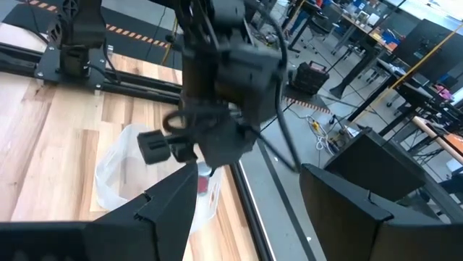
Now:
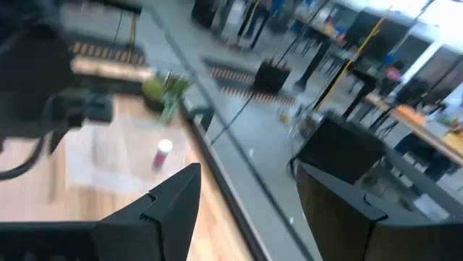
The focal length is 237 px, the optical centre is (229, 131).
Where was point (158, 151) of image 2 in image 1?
hidden
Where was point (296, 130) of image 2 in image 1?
[326, 141]
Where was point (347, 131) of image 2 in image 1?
[384, 150]
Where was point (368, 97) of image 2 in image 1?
[416, 119]
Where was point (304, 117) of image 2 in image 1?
[338, 128]
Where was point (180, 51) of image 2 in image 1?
hidden
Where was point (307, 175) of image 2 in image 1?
on the gripper
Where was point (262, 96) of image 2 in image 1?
[295, 99]
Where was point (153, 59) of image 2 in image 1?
hidden
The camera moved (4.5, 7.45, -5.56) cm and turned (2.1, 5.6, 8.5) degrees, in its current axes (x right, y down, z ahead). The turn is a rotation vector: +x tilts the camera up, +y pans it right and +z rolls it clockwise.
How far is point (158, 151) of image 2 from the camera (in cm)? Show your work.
Match in image 1: hidden, so can't triangulate
Estimated depth ≈ 49.5 cm
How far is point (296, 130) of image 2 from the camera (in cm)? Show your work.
Match in image 1: (326, 141)
Lens distortion: small
With the camera's turn undone = (326, 141) rotated by (-2.1, -5.6, -8.5) degrees = (301, 137)
Disparity in y = 137 - 130 = 7 px, too small to triangulate
Estimated depth ≈ 302.1 cm
